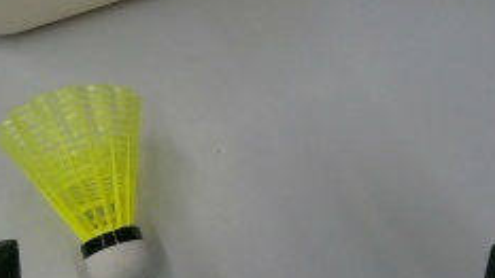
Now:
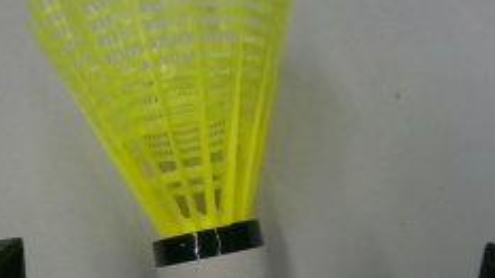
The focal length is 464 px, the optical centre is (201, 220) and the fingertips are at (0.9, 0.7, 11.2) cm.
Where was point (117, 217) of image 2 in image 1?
[59, 244]
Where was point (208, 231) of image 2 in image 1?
[109, 233]
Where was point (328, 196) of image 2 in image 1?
[183, 212]
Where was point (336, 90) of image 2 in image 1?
[183, 152]
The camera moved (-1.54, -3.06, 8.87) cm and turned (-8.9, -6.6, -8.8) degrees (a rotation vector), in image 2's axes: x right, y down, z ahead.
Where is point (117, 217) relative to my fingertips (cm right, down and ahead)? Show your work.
In image 1: (59, 244)
Lens distortion: small
Corrected for the turn = (59, 244) rotated by (8.9, 6.6, 8.8) degrees = (118, 155)
Disparity in y = 155 - 217 = -62 px
Pixels from centre = 155 - 220 = -65 px
Depth = (focal length * move down - pixels from centre * move ahead) / disparity = (464 * (-3.06) - (-65) * 8.87) / (-62) = (-1419.84 - (-576.55)) / (-62) = -843.29 / (-62) = 13.6 cm
Right of the camera = (x - centre x) * depth / focal length = (117 - 201) * 13.6 / 464 = -2.5 cm
Down from the camera = (y - centre y) * depth / focal length = (217 - 220) * 13.6 / 464 = -0.1 cm
Offset = (right, down, depth) - fingertips = (-2.5, -0.1, 13.6) - (0.9, 0.7, 11.2) = (-3.4, -0.8, 2.4) cm
Is that point where the fingertips would close? no
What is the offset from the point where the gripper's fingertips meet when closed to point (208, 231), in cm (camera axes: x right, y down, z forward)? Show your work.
In image 1: (109, 233)
Lens distortion: small
Corrected for the turn = (109, 233) rotated by (8.9, 6.6, 8.8) degrees = (167, 151)
Disparity in y = 151 - 231 = -80 px
Pixels from centre = 151 - 220 = -69 px
Depth = (focal length * move down - pixels from centre * move ahead) / disparity = (464 * (-3.06) - (-69) * 8.87) / (-80) = (-1419.84 - (-612.03)) / (-80) = -807.81 / (-80) = 10.1 cm
Right of the camera = (x - centre x) * depth / focal length = (208 - 201) * 10.1 / 464 = 0.2 cm
Down from the camera = (y - centre y) * depth / focal length = (231 - 220) * 10.1 / 464 = 0.2 cm
Offset = (right, down, depth) - fingertips = (0.2, 0.2, 10.1) - (0.9, 0.7, 11.2) = (-0.7, -0.5, -1.1) cm
Is that point where the fingertips would close? yes
